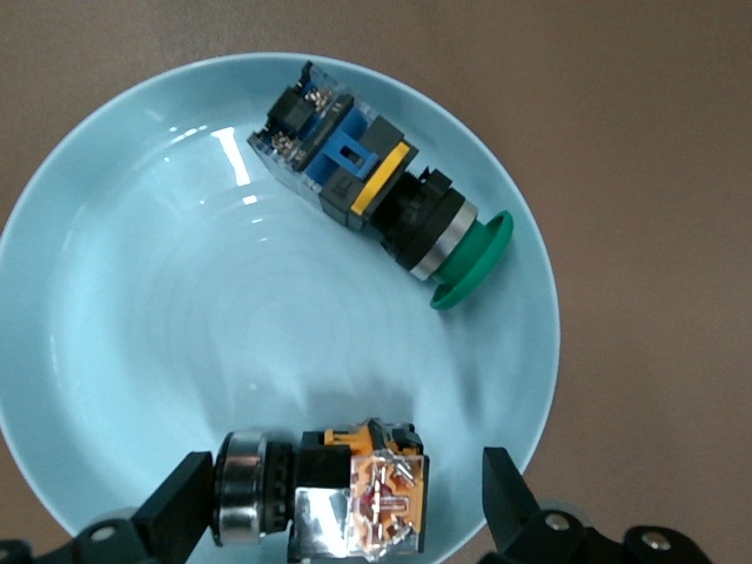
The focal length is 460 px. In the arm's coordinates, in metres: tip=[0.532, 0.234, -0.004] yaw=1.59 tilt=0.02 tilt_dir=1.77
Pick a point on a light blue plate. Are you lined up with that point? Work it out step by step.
Light blue plate: pixel (186, 304)
Spot straight below the gripper: (351, 459)
Offset right in the image: about -0.058 m
Offset up in the image: about 0.057 m
Image right, in the arm's axes = (cos(yaw), sin(yaw)) = (cos(1.59), sin(1.59)) = (-0.019, 1.000)
Image up, in the arm's axes = (-sin(yaw), cos(yaw)) = (-1.000, -0.019)
Move = offset right * image right + offset up * image up = -0.058 * (-0.019, 1.000) + 0.057 * (-1.000, -0.019) = (-0.056, -0.059) m
Target = tip + move = (0.532, 0.234) + (-0.056, -0.059) = (0.476, 0.175) m
Distance to move = sqrt((-0.056)^2 + (-0.059)^2) = 0.081 m
Lined up (within 0.02 m)? 0.081 >= 0.02, so no
